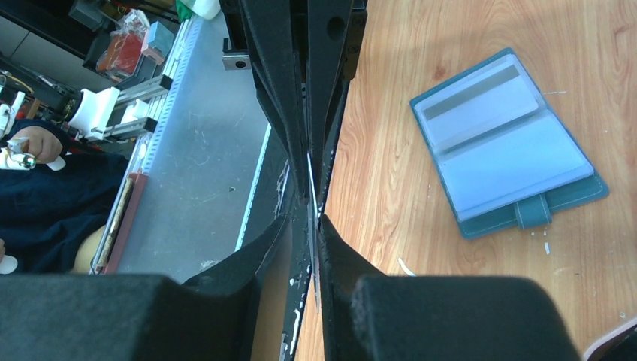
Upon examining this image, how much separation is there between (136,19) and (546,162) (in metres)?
3.74

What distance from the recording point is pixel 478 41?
32.8cm

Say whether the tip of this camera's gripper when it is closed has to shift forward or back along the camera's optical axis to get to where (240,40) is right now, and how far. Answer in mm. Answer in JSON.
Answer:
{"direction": "forward", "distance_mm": 30}

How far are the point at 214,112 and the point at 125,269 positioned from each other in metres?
0.34

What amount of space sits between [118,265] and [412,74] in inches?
24.25

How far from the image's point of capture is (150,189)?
0.64 m

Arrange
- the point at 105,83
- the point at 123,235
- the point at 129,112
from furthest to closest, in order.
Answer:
the point at 105,83, the point at 129,112, the point at 123,235

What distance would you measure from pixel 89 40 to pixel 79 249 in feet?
12.34

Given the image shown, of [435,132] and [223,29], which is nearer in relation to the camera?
[435,132]

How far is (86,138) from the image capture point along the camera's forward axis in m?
0.91

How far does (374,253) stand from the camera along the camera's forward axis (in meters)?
0.32

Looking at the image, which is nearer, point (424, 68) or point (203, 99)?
point (424, 68)

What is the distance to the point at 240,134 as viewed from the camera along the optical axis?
0.52m

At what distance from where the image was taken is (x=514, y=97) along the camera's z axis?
0.907ft

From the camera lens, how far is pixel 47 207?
2.671ft

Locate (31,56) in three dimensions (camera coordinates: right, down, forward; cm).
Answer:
(-290.4, -125.2, 327.3)

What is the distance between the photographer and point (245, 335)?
0.200ft

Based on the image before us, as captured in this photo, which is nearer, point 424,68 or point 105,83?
point 424,68

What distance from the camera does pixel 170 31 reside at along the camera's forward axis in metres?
3.13

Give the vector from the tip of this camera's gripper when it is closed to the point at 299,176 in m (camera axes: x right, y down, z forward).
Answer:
(-0.002, -0.021, 0.006)

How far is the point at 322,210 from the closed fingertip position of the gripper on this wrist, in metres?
0.23

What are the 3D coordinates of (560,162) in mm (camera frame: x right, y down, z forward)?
(182, -12, 237)

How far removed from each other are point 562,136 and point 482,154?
0.06 metres

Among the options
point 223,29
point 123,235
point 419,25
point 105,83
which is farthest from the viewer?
point 105,83

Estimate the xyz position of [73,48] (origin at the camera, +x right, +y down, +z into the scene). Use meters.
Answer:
(-2.537, -1.366, 3.360)

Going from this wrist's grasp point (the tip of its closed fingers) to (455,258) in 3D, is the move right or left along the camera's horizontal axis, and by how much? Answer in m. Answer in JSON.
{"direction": "right", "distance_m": 0.125}

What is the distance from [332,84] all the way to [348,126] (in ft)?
0.83
